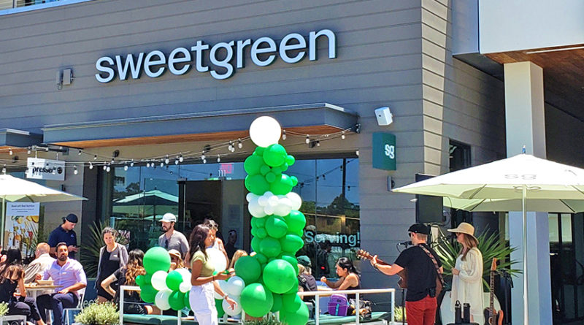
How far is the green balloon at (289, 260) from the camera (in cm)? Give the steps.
Opposite edges: (279, 256), (298, 273)
Actual size ≈ 26.6 cm
Apparent size = √((298 - 279)² + (273 - 256)²) = 25 px
Focal length ≈ 720 px
Distance from the camera = focal length × actual size / apparent size = 720 × 26.6 / 25 = 766.1 cm
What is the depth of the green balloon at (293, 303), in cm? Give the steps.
Opposite edges: (282, 301), (302, 301)
Actual size ≈ 20.7 cm
Apparent size = 302 - 282 = 20 px
Distance from the camera = focal length × actual size / apparent size = 720 × 20.7 / 20 = 745.2 cm
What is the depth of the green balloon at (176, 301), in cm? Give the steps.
Opposite edges: (176, 290), (176, 310)
Actual size ≈ 21.4 cm
Apparent size = 310 - 290 = 20 px
Distance from the camera = focal length × actual size / apparent size = 720 × 21.4 / 20 = 770.4 cm
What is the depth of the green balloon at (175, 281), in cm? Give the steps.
Opposite edges: (174, 270), (174, 290)
Actual size ≈ 22.0 cm
Apparent size = 290 - 270 = 20 px
Distance from the camera = focal length × actual size / apparent size = 720 × 22.0 / 20 = 792.0 cm
